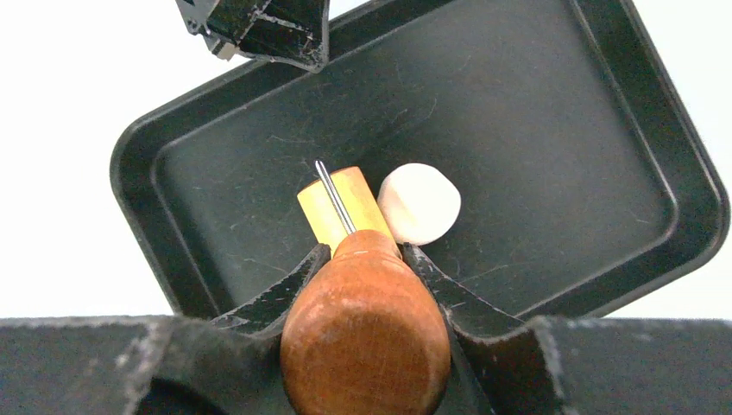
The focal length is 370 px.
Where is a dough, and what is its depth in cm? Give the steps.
Pixel: (418, 201)
Opposite edges: (402, 166), (438, 238)
Size in pixels = √((438 - 402)² + (238 - 166)²) = 80 px
True size ≈ 5.0 cm
Distance from the camera = focal length · true size / size in pixels = 370 · 5.0 / 80 = 23.1 cm
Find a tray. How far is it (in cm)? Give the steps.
Pixel: (514, 92)
Opposite edges: (112, 159), (708, 159)
Size in pixels = 708 - 112 = 596 px
True size ≈ 37.0 cm
Distance from the camera = focal length · true size / size in pixels = 370 · 37.0 / 596 = 23.0 cm
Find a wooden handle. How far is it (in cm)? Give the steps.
Pixel: (364, 349)
Opposite edges: (285, 323), (443, 321)
Size in pixels = √((443 - 285)² + (323 - 321)²) = 158 px
True size ≈ 2.8 cm
Distance from the camera = focal length · true size / size in pixels = 370 · 2.8 / 158 = 6.6 cm
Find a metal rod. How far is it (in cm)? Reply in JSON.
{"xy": [321, 169], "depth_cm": 19.5}
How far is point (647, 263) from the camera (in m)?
0.243
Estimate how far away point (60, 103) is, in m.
0.252
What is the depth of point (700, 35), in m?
0.254
